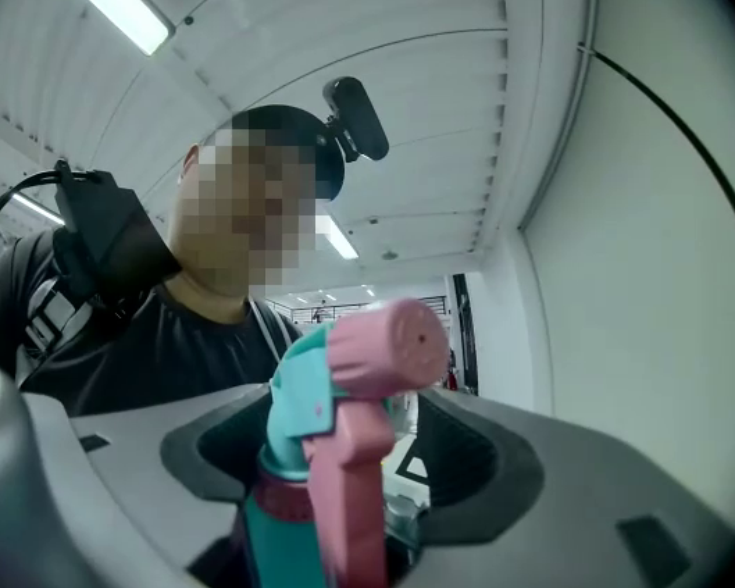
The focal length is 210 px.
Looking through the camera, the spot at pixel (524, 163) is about 1.2 m away.
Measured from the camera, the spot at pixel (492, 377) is 2.9 m away.
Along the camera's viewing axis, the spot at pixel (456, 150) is 1.5 m out.
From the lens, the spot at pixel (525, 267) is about 1.9 m away.
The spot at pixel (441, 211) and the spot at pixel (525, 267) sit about 1.1 m from each other.
